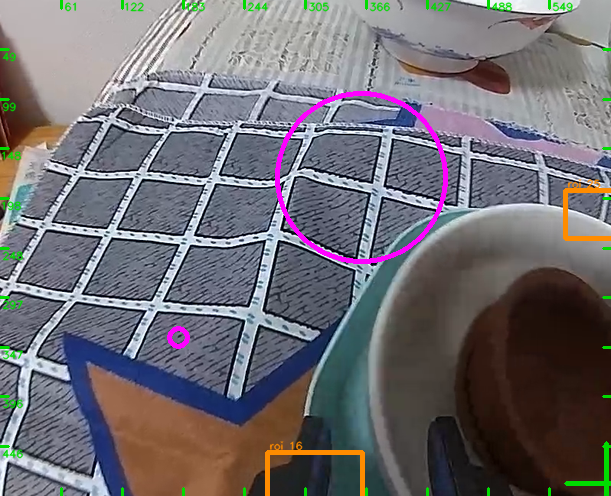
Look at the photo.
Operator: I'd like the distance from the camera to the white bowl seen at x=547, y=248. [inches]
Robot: 5.3 inches.
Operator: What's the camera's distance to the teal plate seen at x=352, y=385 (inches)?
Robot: 5.5 inches.
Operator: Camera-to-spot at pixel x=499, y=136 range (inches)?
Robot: 10.0 inches.
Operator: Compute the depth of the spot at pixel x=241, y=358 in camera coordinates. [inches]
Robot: 6.6 inches.
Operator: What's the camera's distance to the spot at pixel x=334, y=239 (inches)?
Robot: 8.0 inches.
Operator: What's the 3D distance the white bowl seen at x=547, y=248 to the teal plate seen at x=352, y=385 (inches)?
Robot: 3.0 inches.
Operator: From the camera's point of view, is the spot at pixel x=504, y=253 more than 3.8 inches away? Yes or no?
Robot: Yes.
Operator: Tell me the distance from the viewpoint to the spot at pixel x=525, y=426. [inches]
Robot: 4.1 inches.
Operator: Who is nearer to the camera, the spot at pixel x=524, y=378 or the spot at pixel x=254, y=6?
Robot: The spot at pixel x=524, y=378.
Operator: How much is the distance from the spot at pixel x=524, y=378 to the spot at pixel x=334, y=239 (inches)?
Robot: 4.4 inches.
